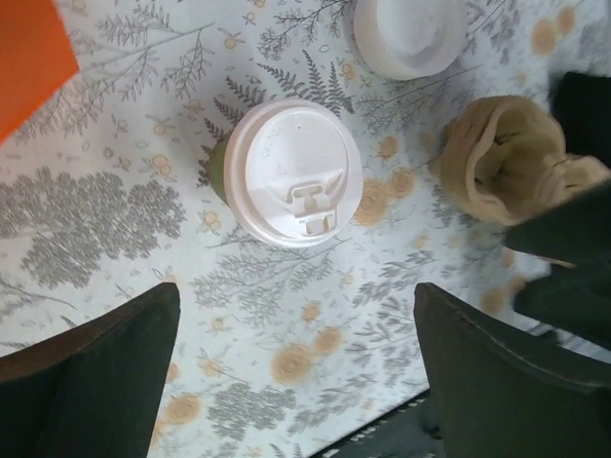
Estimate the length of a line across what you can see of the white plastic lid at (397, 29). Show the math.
True size: about 10.0 cm
Edges: (353, 29), (466, 29)
Apparent size = 466 - 353 = 113 px
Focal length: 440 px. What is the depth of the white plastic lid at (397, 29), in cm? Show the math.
Distance from the camera = focal length * true size / apparent size = 440 * 10.0 / 113 = 38.9 cm
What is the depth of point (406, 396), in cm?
49.6
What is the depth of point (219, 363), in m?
0.393
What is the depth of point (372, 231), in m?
0.436
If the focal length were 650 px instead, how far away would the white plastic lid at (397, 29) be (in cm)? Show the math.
Distance from the camera = focal length * true size / apparent size = 650 * 10.0 / 113 = 57.5 cm
